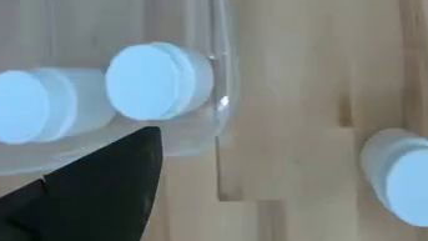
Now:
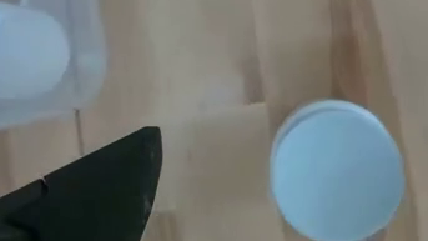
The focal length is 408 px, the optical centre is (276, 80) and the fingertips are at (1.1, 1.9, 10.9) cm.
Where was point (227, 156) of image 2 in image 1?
[323, 164]
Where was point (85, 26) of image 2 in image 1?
[223, 66]
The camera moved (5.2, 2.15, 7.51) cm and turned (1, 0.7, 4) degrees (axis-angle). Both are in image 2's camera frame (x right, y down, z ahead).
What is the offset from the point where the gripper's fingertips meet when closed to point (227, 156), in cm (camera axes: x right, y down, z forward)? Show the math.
Same point in image 1: (323, 164)
Lens distortion: small
With the camera's turn undone = (323, 164) rotated by (-1, -0.7, -4) degrees = (324, 168)
Disparity in x = 324 − 227 = 97 px
Pixels from centre = 324 − 276 = 48 px
Depth = (focal length × move right − pixels from centre × move ahead) ÷ disparity = (408 × 5.2 − 48 × 7.51) ÷ 97 = (2121.6 − 360.48) ÷ 97 = 1761.12 ÷ 97 = 18.2 cm
Right of the camera = (x − centre x) × depth ÷ focal length = (227 − 276) × 18.2 ÷ 408 = -2.2 cm
Down from the camera = (y − centre y) × depth ÷ focal length = (156 − 80) × 18.2 ÷ 408 = 3.4 cm
Offset = (right, down, depth) − fingertips = (-2.2, 3.4, 18.2) − (1.1, 1.9, 10.9) = (-3.3, 1.5, 7.3) cm
Is that point where the fingertips would close? no
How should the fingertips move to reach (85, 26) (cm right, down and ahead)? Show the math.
Same point in image 1: (223, 66)
Lens distortion: small
With the camera's turn undone = (223, 66) rotated by (-1, -0.7, -4) degrees = (217, 77)
Disparity in x = 217 − 85 = 132 px
Pixels from centre = 217 − 276 = -59 px
Depth = (focal length × move right − pixels from centre × move ahead) ÷ disparity = (408 × 5.2 − (-59) × 7.51) ÷ 132 = (2121.6 − (-443.09)) ÷ 132 = 2564.69 ÷ 132 = 19.4 cm
Right of the camera = (x − centre x) × depth ÷ focal length = (85 − 276) × 19.4 ÷ 408 = -9.1 cm
Down from the camera = (y − centre y) × depth ÷ focal length = (26 − 80) × 19.4 ÷ 408 = -2.6 cm
Offset = (right, down, depth) − fingertips = (-9.1, -2.6, 19.4) − (1.1, 1.9, 10.9) = (-10.2, -4.5, 8.5) cm
Is that point where the fingertips would close? no
